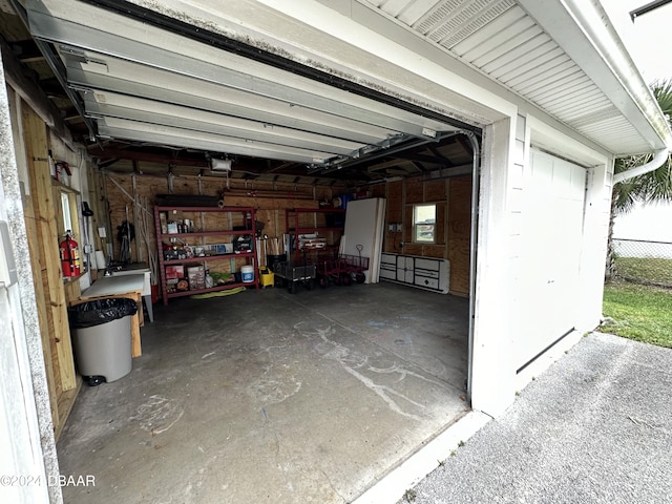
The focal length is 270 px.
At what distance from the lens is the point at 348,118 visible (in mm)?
2355

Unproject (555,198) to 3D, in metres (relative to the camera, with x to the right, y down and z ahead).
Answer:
(2.25, -0.54, 2.80)

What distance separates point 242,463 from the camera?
1.72m

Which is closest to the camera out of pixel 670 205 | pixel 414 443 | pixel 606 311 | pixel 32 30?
pixel 32 30

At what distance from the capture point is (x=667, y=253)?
22.0ft

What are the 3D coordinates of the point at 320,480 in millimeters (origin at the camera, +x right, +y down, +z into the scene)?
(-89, 1338, 1604)

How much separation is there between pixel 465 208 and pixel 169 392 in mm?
5616

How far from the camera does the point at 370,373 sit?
8.90 ft

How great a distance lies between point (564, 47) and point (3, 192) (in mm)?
2203

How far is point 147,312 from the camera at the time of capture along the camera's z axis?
4.39 m

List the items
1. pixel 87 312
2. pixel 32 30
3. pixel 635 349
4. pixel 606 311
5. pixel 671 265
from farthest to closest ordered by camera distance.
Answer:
pixel 671 265 → pixel 606 311 → pixel 635 349 → pixel 87 312 → pixel 32 30

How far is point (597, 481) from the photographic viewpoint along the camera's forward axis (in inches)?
62.9

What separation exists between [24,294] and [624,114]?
3762 mm

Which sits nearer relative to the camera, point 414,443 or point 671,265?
point 414,443

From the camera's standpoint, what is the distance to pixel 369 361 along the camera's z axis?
2934 mm

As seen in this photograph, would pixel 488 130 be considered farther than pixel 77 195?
No

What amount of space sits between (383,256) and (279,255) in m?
2.63

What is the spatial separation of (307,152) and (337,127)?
1112 mm

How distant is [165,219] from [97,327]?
12.1 feet

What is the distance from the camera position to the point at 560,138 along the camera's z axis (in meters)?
2.48

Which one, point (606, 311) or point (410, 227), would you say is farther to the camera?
point (410, 227)

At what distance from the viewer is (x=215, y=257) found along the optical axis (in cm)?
580

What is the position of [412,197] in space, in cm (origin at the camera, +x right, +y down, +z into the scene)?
(185, -131, 665)
